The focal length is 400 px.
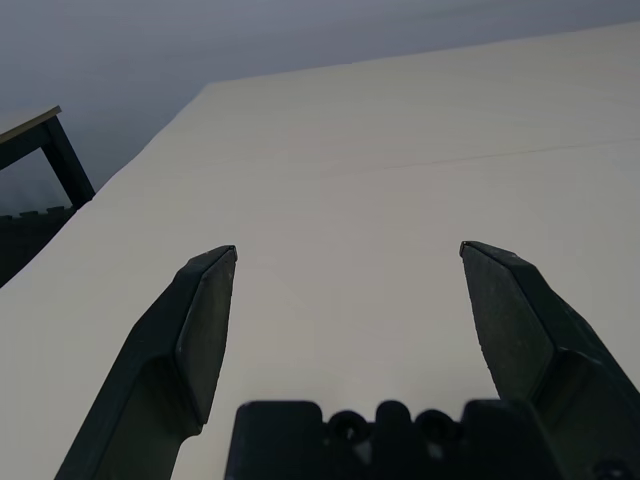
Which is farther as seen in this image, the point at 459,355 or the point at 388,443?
the point at 459,355

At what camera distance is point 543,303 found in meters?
0.085

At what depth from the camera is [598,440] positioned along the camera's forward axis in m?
0.071

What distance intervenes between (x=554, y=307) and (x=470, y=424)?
38 mm

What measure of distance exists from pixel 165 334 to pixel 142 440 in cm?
1.9

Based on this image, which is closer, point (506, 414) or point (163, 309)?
point (506, 414)

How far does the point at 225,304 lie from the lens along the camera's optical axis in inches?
4.33

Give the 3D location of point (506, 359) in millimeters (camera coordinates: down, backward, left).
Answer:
(28, -93, -44)

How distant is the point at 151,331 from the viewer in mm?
81

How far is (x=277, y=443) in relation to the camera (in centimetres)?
5.9

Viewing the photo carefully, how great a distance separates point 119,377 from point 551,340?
0.082 metres

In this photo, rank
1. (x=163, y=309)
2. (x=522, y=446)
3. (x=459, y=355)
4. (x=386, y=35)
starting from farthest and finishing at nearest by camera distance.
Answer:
(x=386, y=35)
(x=459, y=355)
(x=163, y=309)
(x=522, y=446)

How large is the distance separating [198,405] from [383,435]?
1.69 inches

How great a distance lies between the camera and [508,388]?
9.1 centimetres

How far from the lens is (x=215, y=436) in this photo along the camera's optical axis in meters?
0.194

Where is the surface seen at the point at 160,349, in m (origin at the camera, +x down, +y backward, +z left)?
(0.021, -0.076, 0.031)

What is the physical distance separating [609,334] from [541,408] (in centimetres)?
17.6

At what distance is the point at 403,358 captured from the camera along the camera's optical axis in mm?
219

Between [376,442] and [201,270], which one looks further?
[201,270]

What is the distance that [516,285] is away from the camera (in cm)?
9.2

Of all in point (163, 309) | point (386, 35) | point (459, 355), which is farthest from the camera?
point (386, 35)

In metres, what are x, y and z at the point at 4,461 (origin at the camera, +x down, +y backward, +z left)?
(0.111, -0.198, 0.160)

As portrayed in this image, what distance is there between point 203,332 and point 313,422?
40 mm
